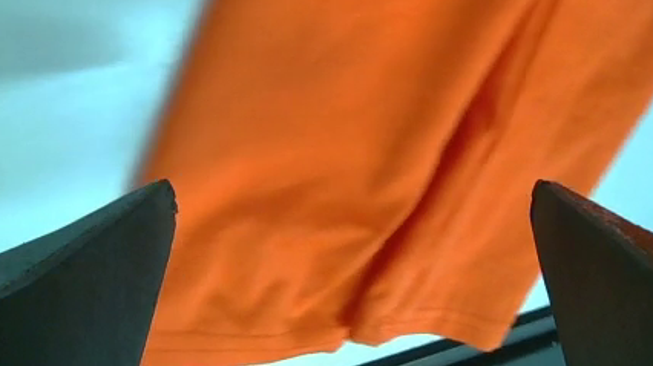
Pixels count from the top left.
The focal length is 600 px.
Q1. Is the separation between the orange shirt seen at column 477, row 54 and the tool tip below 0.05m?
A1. Nope.

